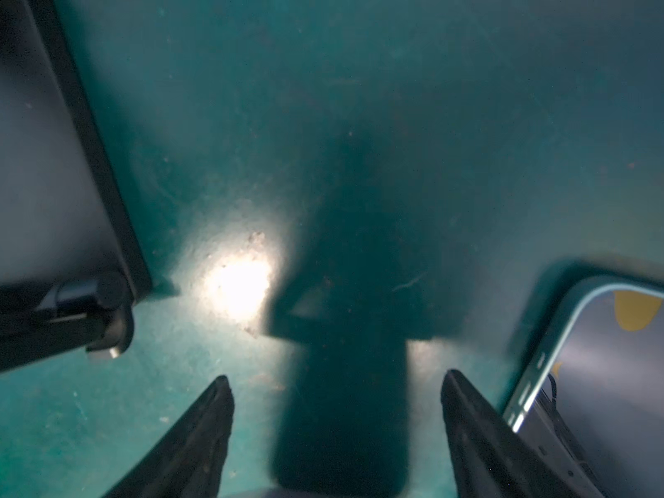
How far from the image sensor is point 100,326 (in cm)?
9.2

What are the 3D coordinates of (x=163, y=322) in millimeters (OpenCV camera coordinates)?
(-70, 28, 116)

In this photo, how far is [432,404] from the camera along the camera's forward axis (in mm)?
119

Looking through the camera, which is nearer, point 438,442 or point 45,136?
point 45,136

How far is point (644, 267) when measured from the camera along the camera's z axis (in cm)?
9.8

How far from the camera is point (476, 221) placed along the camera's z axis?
0.097 meters

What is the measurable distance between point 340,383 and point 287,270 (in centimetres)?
5.1

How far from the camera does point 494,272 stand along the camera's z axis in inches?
4.00

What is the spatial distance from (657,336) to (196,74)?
0.603ft

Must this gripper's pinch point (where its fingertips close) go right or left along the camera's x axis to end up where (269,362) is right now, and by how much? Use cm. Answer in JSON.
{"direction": "left", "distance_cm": 2.5}

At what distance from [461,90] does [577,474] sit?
5.96 inches

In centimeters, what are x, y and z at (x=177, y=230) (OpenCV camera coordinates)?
(-5.8, -0.7, 10.4)

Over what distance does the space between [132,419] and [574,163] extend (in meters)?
0.204

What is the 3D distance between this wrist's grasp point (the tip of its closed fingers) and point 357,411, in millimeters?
33

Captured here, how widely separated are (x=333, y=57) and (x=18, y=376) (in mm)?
189

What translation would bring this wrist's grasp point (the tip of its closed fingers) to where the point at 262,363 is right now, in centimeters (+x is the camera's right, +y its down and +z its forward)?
(-2.8, -0.3, 2.2)

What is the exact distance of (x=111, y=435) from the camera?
0.136 m

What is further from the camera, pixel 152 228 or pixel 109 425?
pixel 109 425

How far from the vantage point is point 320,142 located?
3.63 inches

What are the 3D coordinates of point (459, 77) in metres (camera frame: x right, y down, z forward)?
(0.039, -0.049, 0.085)

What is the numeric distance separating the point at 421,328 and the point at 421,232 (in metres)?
0.036

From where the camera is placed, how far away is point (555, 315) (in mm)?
104

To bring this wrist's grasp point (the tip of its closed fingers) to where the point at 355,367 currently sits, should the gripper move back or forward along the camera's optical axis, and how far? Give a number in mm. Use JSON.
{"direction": "forward", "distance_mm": 19}

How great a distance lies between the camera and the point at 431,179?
94 millimetres
